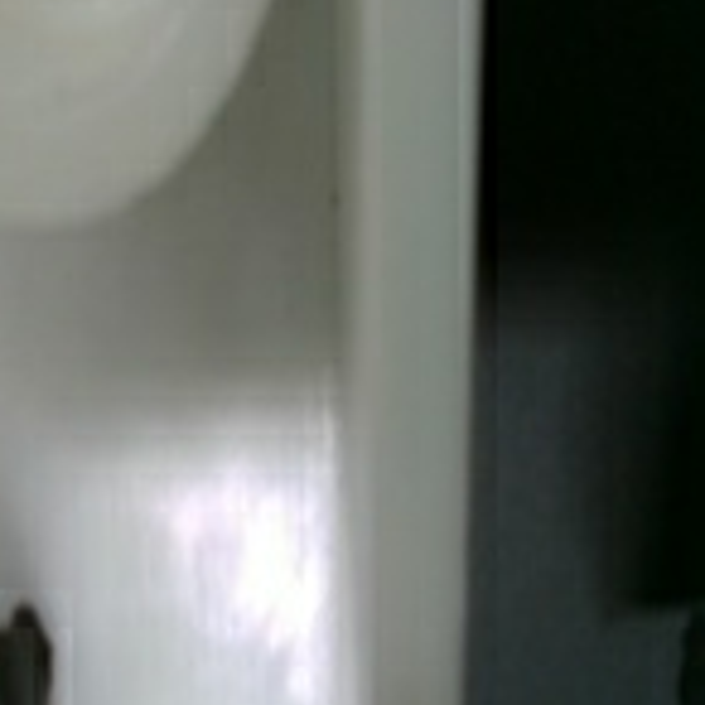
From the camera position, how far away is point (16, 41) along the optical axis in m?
0.07

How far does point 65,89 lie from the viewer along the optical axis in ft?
0.24

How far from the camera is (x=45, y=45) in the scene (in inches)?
2.83

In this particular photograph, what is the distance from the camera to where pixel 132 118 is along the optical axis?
7.3cm
